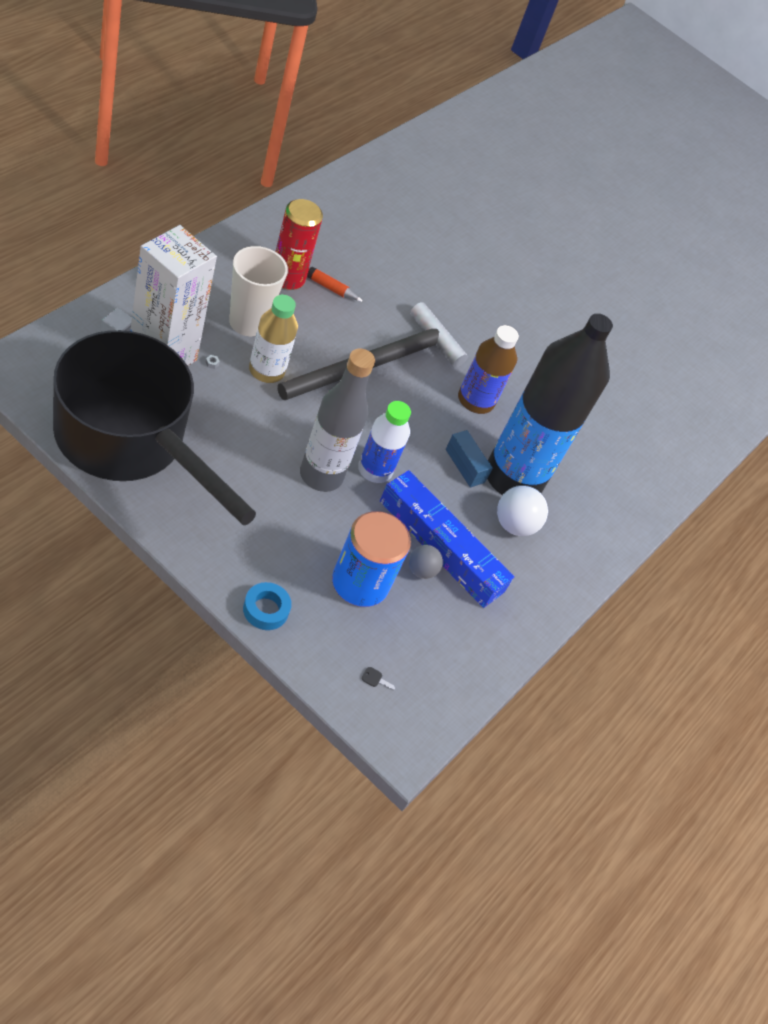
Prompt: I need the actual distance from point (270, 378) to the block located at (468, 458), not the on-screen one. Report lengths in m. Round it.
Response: 0.3 m

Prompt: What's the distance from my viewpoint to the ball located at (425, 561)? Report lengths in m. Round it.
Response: 1.6 m

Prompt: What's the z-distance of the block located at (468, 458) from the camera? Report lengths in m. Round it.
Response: 1.7 m

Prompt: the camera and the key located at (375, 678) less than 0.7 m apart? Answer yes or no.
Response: no

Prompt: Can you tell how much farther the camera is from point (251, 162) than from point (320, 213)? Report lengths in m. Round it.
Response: 1.2 m

